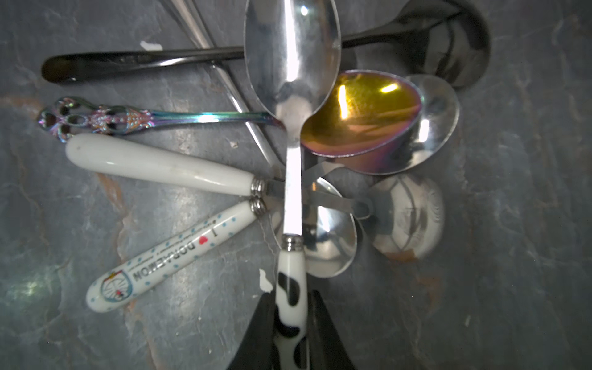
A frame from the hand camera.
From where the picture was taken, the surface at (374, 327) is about 10.5 cm away.
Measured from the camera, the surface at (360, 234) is 10.3 cm away.
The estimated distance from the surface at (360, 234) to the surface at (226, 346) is 8.5 cm.
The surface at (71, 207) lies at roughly 9.9 cm from the camera.
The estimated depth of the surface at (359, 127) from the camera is 8.5 cm.
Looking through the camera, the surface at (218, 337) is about 10.3 cm away.
